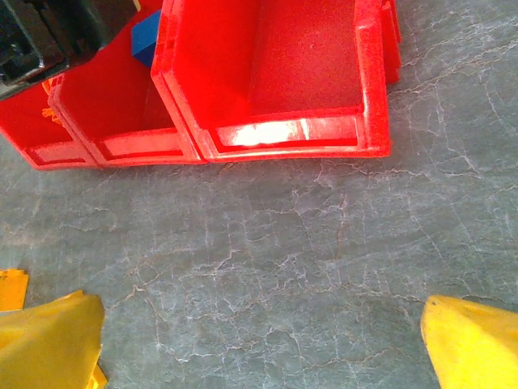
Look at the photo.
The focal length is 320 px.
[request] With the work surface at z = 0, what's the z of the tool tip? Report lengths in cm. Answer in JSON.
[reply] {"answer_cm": 11}
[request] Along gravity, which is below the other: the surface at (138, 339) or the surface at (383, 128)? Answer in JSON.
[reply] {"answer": "surface at (138, 339)"}
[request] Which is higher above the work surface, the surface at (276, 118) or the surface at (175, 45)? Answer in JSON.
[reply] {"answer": "surface at (175, 45)"}
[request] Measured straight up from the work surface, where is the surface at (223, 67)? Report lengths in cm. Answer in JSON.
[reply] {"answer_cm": 4}
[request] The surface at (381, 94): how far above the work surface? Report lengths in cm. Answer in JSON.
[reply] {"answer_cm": 5}
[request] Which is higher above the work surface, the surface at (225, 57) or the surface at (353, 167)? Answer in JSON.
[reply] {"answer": "surface at (225, 57)"}
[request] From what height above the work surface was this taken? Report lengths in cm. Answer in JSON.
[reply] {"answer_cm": 19}
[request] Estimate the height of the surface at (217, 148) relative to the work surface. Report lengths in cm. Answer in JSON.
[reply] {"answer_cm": 4}
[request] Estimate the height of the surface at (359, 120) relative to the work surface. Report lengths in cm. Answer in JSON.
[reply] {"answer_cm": 5}
